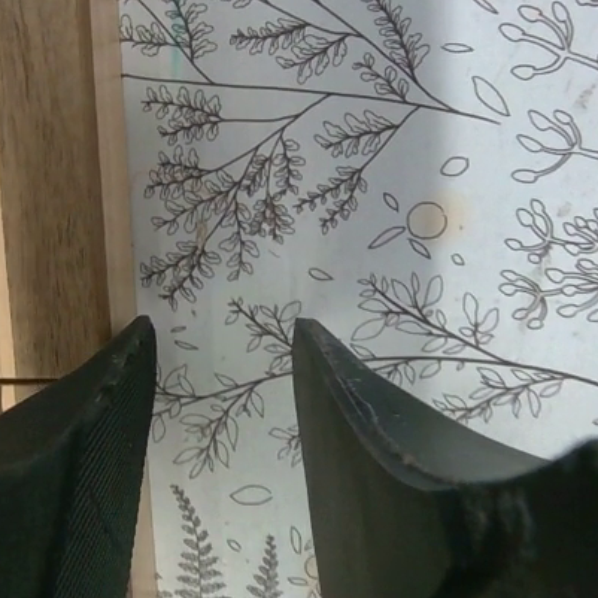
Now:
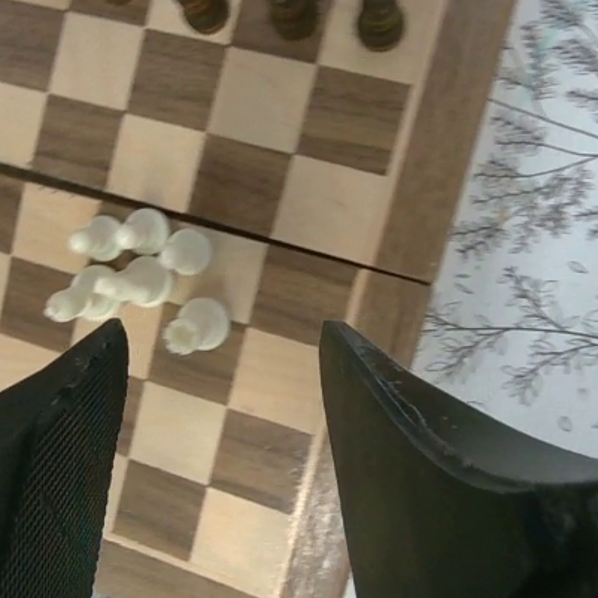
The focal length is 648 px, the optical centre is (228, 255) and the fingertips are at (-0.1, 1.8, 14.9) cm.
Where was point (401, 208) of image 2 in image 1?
[25, 284]
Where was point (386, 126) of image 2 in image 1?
out of view
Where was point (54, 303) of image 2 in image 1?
out of view
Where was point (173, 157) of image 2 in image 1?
out of view
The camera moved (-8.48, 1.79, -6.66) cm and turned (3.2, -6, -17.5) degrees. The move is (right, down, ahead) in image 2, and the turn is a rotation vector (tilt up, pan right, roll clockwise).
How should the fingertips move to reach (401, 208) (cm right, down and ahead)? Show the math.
Match in image 1: (25, 284)
Lens distortion: small
With the camera's turn undone = (25, 284) rotated by (-3.2, 6, 17.5) degrees = (91, 268)
Parallax in x = 91 - 401 = -310 px
Pixels from centre = 91 - 228 = -137 px
Depth = (focal length × move right - pixels from centre × move ahead) / parallax = (648 × (-8.48) - (-137) × (-6.66)) / (-310) = (-5495.04 - 912.42) / (-310) = -6407.46 / (-310) = 20.7 cm
Right of the camera = (x - centre x) × depth / focal length = (401 - 228) × 20.7 / 648 = 5.5 cm
Down from the camera = (y - centre y) × depth / focal length = (208 - 255) × 20.7 / 648 = -1.5 cm
Offset = (right, down, depth) - fingertips = (5.5, -1.5, 20.7) - (-0.1, 1.8, 14.9) = (5.6, -3.3, 5.8) cm
If I closed now, would that point be between the fingertips? no
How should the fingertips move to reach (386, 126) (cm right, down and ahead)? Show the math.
Match in image 1: out of view, so can't triangulate
Estimated depth ≈ 20.6 cm
Right of the camera = (x - centre x) × depth / focal length = (386 - 228) × 20.6 / 648 = 5.0 cm
Down from the camera = (y - centre y) × depth / focal length = (126 - 255) × 20.6 / 648 = -4.1 cm
Offset = (right, down, depth) - fingertips = (5.0, -4.1, 20.6) - (-0.1, 1.8, 14.9) = (5.1, -5.9, 5.7) cm
If I closed now, would that point be between the fingertips? no
